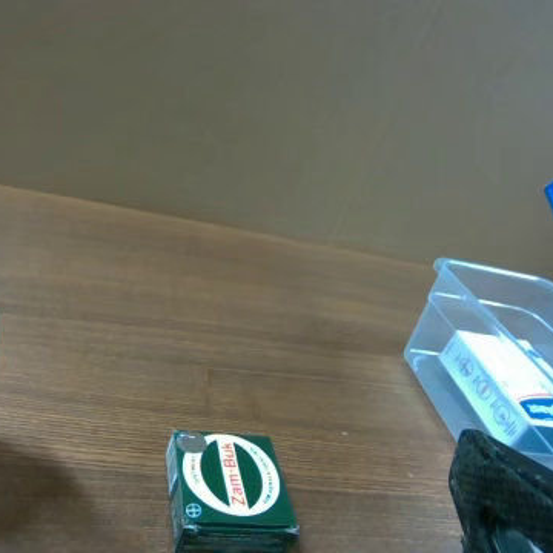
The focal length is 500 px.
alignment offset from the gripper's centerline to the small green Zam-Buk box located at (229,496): Right by 0 in and down by 6 in
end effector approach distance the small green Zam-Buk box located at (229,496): 4 in
